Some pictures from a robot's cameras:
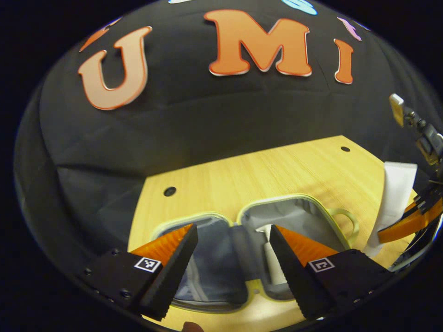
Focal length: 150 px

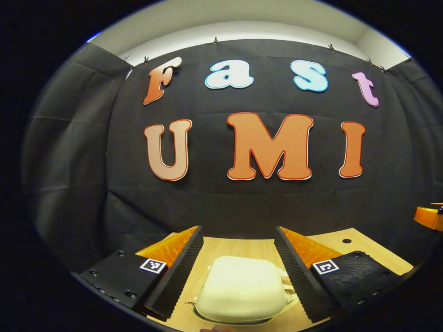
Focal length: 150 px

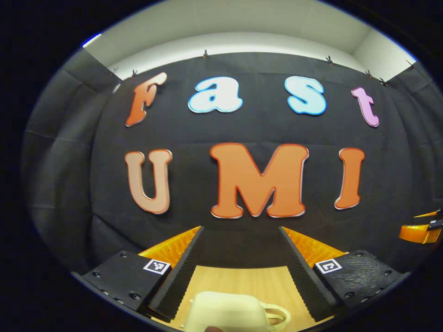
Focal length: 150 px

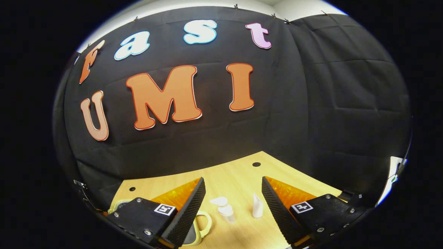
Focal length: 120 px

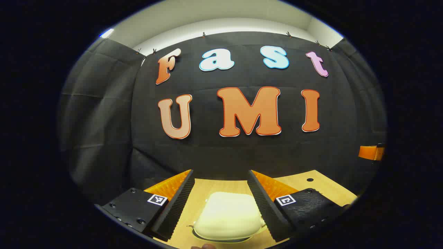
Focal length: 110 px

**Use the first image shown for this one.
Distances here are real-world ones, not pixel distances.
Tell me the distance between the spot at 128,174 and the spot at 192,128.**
Estimated: 38.7 centimeters.

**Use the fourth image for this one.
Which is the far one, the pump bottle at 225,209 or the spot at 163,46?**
I think the spot at 163,46.

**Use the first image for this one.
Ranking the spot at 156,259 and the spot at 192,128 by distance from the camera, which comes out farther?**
My answer is the spot at 192,128.

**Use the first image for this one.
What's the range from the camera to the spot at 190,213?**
I'd say 45.8 centimeters.

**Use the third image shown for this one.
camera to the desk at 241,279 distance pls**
Depth: 37.0 centimeters.

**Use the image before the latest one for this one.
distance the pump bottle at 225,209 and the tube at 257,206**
The distance is about 10.3 centimeters.

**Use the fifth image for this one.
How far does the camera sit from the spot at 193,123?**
Looks like 72.8 centimeters.

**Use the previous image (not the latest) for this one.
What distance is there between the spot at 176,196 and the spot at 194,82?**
Best guess: 59.5 centimeters.

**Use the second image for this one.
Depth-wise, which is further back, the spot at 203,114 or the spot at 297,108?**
The spot at 203,114 is deeper.

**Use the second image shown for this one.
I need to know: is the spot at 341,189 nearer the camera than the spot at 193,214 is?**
yes

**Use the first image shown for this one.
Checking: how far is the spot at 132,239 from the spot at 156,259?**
The distance is about 42.9 centimeters.

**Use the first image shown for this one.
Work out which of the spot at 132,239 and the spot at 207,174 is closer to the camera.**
The spot at 132,239 is closer.

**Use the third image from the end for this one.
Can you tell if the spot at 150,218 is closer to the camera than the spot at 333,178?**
no

